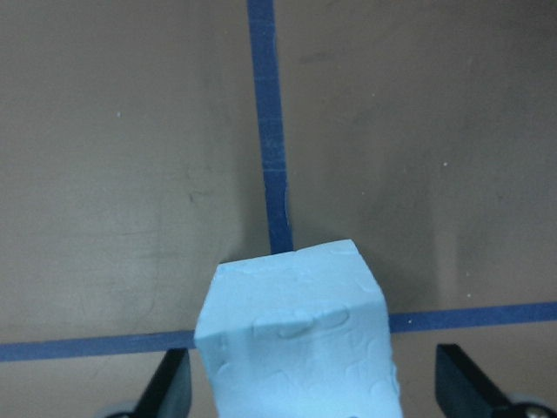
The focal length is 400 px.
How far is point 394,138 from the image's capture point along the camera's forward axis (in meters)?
0.166

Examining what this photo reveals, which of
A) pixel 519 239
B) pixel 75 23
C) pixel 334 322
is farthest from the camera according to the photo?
pixel 519 239

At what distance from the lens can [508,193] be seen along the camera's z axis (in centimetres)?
17.2

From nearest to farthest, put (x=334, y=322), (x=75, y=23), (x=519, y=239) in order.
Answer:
1. (x=334, y=322)
2. (x=75, y=23)
3. (x=519, y=239)

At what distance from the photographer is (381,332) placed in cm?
12.4

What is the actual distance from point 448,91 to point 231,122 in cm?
8.8

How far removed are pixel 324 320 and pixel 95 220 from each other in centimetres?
11.1

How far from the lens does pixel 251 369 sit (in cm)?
12.6

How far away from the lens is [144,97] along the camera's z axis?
16.2cm

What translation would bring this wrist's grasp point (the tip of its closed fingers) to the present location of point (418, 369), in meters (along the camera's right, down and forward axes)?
(0.055, 0.020, 0.035)

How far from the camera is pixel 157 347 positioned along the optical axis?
0.627 feet

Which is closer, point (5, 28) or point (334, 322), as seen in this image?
point (334, 322)

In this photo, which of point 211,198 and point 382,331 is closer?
point 382,331

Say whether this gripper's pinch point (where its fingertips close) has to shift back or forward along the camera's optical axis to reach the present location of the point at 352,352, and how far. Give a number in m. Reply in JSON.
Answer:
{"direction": "back", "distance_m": 0.035}

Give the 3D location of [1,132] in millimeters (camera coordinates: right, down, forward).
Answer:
(-115, -31, 165)

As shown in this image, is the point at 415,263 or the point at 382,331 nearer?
the point at 382,331

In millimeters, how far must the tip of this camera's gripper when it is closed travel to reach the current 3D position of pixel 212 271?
56

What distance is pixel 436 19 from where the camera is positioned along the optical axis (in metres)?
0.154

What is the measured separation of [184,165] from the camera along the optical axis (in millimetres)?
169

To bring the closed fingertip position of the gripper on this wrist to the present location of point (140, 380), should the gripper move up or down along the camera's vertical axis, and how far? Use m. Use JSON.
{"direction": "down", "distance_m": 0.026}

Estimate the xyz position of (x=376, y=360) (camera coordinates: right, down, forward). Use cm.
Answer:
(3.0, 4.7, 12.6)

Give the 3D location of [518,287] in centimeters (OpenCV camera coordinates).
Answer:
(10.8, 3.6, 18.4)

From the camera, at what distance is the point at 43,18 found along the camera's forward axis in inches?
6.06

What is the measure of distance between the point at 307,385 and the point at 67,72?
147mm

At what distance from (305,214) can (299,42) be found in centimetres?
6.9

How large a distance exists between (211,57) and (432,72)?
0.286 ft
